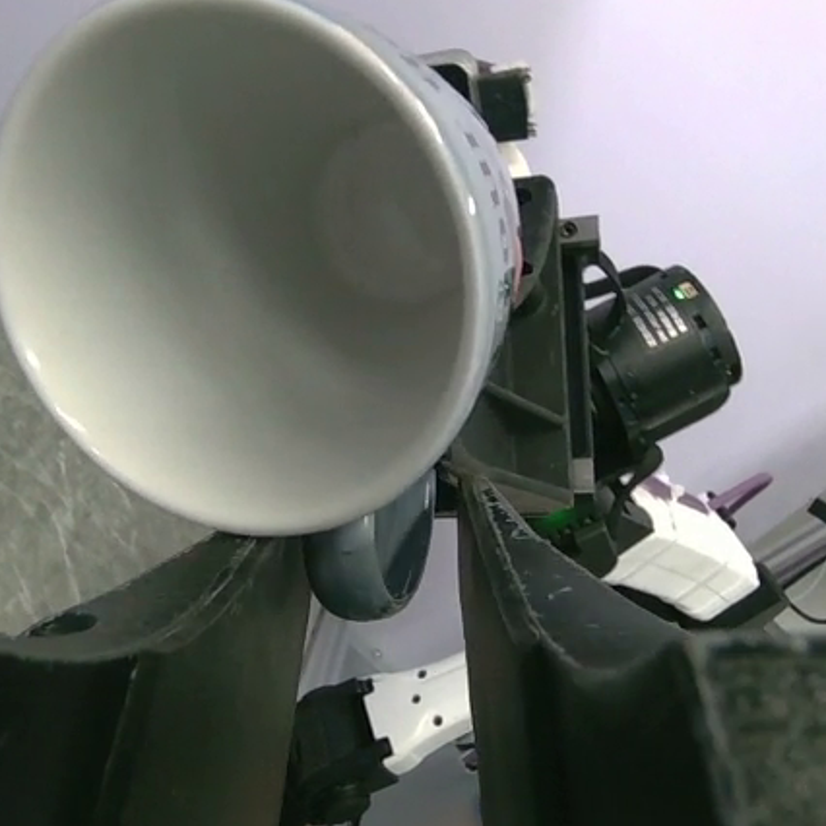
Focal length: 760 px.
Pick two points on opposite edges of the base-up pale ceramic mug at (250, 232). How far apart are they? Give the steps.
True size: about 6.5 cm
Edges: (151, 499), (332, 16)
Size in pixels = sqrt((332 - 151)^2 + (499 - 16)^2) = 516 px
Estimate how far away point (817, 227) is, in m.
0.722
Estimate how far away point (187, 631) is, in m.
0.073
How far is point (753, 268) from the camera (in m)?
0.739
